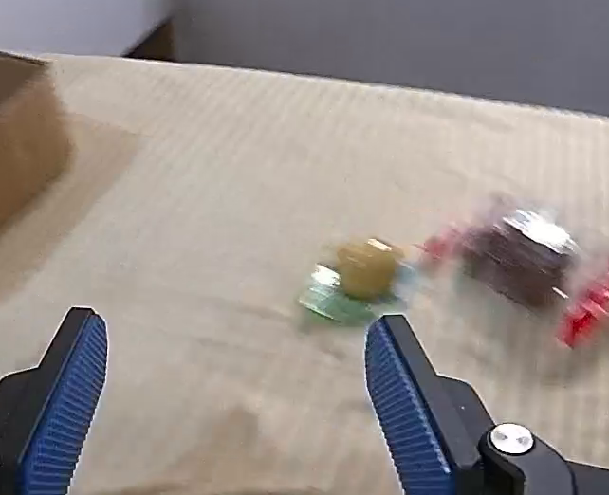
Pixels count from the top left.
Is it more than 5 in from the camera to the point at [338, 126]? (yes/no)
Yes.
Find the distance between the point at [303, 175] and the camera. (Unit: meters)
0.304 m.
